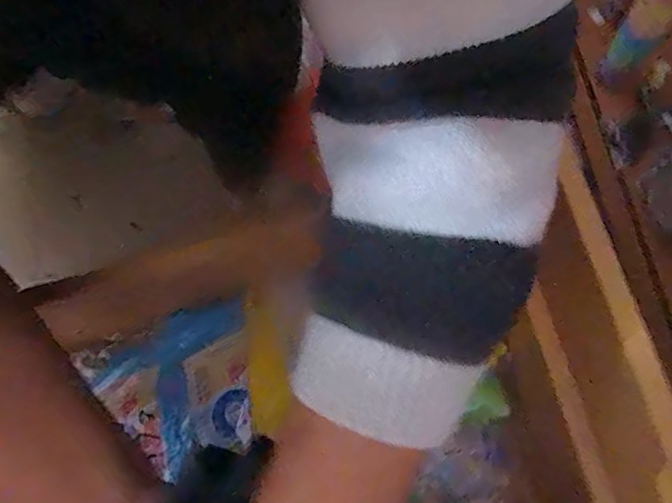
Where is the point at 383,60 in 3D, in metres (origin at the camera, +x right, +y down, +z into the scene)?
(0.019, -0.071, 0.177)

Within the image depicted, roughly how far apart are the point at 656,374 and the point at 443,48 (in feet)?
0.690

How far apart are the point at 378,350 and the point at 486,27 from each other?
0.409ft

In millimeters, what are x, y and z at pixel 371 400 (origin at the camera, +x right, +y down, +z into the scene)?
(15, 57, 184)

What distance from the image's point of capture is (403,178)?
0.611 feet

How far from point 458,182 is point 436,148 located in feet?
0.050

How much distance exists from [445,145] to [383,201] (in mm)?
33

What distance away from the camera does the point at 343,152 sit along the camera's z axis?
0.689ft

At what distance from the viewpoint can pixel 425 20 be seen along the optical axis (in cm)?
16.3

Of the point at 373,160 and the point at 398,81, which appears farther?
the point at 373,160

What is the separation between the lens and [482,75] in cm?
17.0

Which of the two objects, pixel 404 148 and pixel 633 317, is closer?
pixel 404 148

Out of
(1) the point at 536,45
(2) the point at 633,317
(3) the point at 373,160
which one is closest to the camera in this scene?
(1) the point at 536,45

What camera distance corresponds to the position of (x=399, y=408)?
18.3cm

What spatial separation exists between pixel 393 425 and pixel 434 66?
0.134 meters

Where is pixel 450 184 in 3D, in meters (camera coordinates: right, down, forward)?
(0.044, -0.025, 0.177)

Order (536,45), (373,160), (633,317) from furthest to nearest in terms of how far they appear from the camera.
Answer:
(633,317) > (373,160) > (536,45)

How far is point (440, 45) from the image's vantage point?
0.546ft

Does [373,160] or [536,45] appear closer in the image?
[536,45]

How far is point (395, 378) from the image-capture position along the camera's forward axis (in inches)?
7.23

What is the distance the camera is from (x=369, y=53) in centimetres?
18.1

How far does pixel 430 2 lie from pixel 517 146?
0.198ft

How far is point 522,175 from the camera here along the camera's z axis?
7.02 inches
